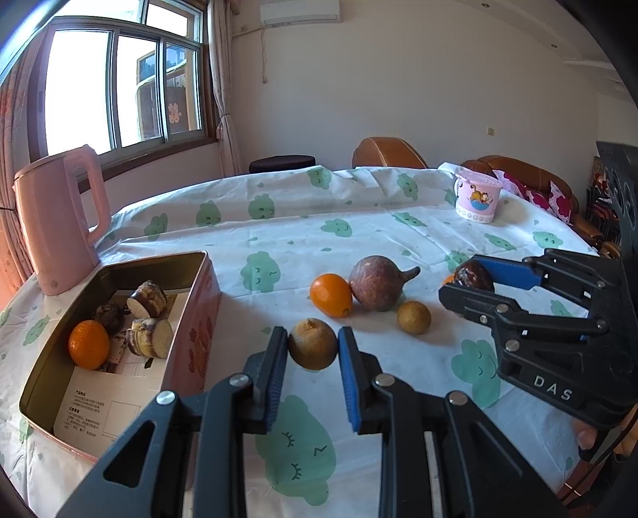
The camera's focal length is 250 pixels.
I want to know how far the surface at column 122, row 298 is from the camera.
0.22 m.
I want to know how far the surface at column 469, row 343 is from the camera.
0.17 m.
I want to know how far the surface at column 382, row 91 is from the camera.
1.85 m.
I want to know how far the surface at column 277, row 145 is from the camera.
2.25 m.
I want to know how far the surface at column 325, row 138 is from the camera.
2.19 m.
